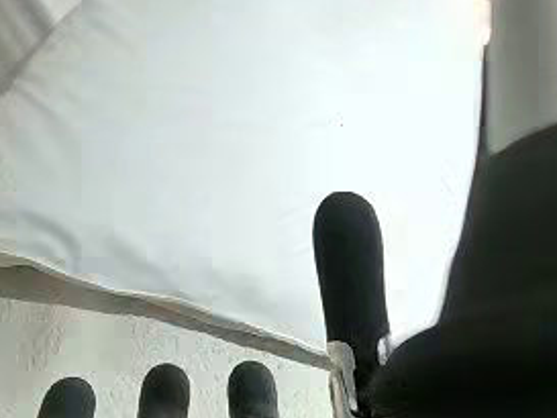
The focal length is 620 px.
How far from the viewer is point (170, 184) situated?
0.462 m

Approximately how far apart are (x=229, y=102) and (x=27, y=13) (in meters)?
0.239

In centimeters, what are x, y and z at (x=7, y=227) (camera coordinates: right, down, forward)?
(-19.4, 1.4, 42.6)

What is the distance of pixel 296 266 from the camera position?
19.11 inches

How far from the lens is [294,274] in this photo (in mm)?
484

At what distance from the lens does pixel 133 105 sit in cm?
46.8

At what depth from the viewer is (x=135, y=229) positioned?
1.468 ft

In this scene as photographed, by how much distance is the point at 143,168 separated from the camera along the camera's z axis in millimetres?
458

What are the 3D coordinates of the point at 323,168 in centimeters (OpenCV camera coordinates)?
(3.6, -3.3, 53.1)

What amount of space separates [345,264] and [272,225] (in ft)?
1.226

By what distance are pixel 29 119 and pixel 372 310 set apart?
39.4 centimetres

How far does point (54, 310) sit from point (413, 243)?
1.063 ft

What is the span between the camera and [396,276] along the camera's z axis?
552 millimetres

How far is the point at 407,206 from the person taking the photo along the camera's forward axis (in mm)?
607

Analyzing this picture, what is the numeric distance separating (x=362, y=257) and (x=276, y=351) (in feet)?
1.253

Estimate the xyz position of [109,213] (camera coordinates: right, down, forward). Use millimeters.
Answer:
(-123, 4, 443)

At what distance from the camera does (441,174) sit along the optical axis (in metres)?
0.695
